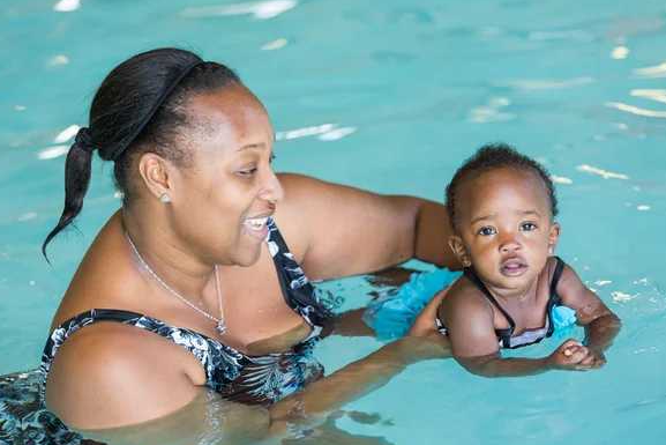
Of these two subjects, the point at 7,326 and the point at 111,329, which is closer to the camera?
the point at 111,329

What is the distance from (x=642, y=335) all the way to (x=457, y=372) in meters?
0.63

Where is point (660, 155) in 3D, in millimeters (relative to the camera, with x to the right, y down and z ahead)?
(1463, -299, 4605)

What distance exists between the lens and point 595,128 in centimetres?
488

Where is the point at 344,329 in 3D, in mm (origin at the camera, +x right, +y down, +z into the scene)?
(37, 347, 3341)

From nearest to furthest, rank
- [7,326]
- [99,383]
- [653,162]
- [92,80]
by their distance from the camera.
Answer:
[99,383] < [7,326] < [653,162] < [92,80]

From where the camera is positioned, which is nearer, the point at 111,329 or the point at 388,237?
the point at 111,329

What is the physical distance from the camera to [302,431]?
9.11 feet

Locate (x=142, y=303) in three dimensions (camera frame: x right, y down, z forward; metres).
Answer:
(-0.52, 0.22, 2.81)

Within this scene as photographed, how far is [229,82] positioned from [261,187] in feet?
0.95

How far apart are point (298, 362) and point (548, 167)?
1933mm

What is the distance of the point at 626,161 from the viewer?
4586 millimetres

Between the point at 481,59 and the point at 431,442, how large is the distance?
119 inches

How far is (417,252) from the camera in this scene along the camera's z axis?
3530 millimetres

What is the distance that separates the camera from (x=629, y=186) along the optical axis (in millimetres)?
4363

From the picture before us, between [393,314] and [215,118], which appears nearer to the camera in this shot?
[215,118]

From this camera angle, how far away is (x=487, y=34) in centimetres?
581

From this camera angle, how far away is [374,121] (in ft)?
16.8

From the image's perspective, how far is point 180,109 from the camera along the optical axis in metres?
2.62

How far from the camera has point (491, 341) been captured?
119 inches

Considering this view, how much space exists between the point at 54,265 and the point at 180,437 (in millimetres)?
1685

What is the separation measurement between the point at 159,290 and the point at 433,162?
7.16 feet

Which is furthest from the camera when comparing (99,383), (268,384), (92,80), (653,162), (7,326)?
(92,80)
